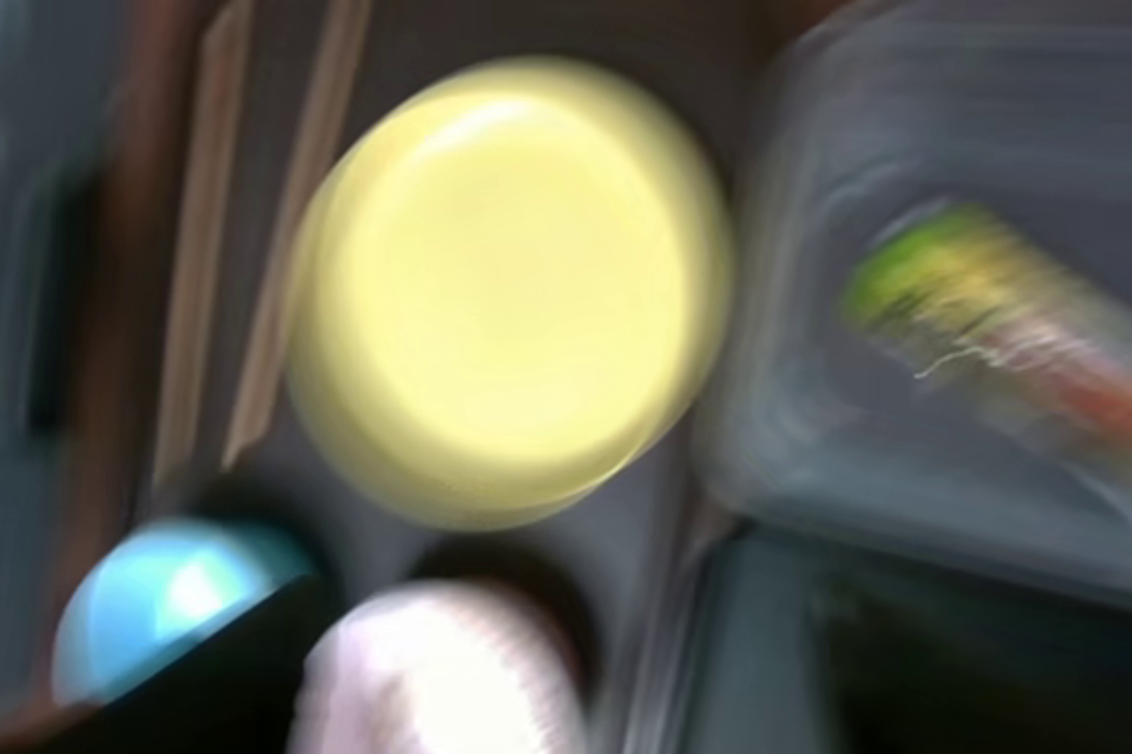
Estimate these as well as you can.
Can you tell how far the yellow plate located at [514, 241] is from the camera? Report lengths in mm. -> Roughly 305 mm from the viewpoint.
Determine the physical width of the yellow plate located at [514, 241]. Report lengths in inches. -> Close to 8.8 in.
